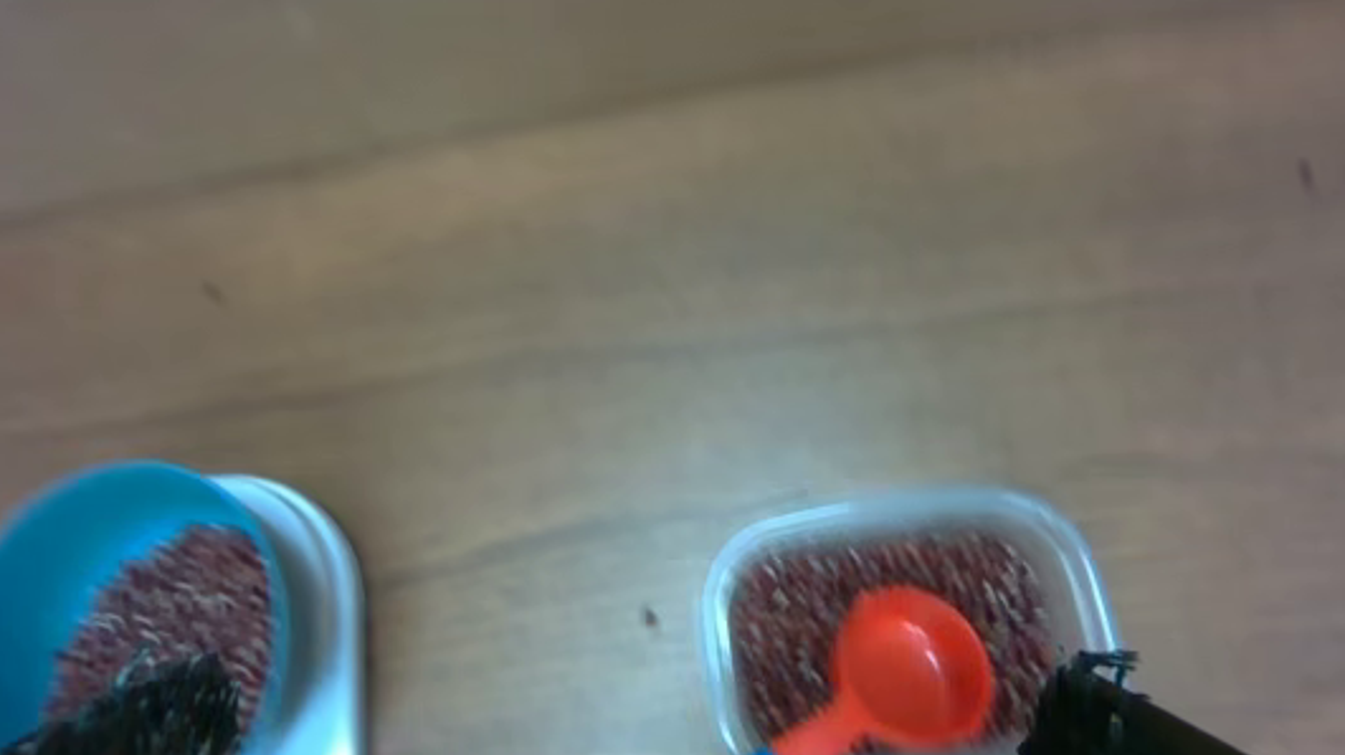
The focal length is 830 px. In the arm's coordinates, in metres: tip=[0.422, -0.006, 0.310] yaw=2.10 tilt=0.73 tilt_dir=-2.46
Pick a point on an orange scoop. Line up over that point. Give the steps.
Orange scoop: pixel (913, 677)
Where the gripper would land: (722, 668)
Error right in the picture: about 0.078 m
Error up in the picture: about -0.004 m
Picture right, in the arm's axes = (cos(yaw), sin(yaw)) = (cos(2.10), sin(2.10)) = (-0.505, 0.863)
Picture up, in the arm's axes = (-sin(yaw), cos(yaw)) = (-0.863, -0.505)
Move = error right * picture right + error up * picture up = 0.078 * (-0.505, 0.863) + (-0.004) * (-0.863, -0.505) = (-0.036, 0.069) m
New position = tip + move = (0.422, -0.006) + (-0.036, 0.069) = (0.386, 0.063) m
Length of the move = sqrt((-0.036)^2 + 0.069^2) = 0.078 m
Lined up already (within 0.02 m)? 0.078 >= 0.02, so no
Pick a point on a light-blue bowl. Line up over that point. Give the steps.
Light-blue bowl: pixel (120, 507)
Where the gripper would land: (722, 668)
Error right in the picture: about -0.292 m
Error up in the picture: about 0.070 m
Picture right, in the arm's axes = (cos(yaw), sin(yaw)) = (cos(2.10), sin(2.10)) = (-0.505, 0.863)
Picture up, in the arm's axes = (-sin(yaw), cos(yaw)) = (-0.863, -0.505)
Move = error right * picture right + error up * picture up = -0.292 * (-0.505, 0.863) + 0.070 * (-0.863, -0.505) = (0.087, -0.287) m
New position = tip + move = (0.422, -0.006) + (0.087, -0.287) = (0.509, -0.293) m
Length of the move = sqrt(0.087^2 + (-0.287)^2) = 0.300 m
Lined up already (within 0.02 m)? 0.300 >= 0.02, so no
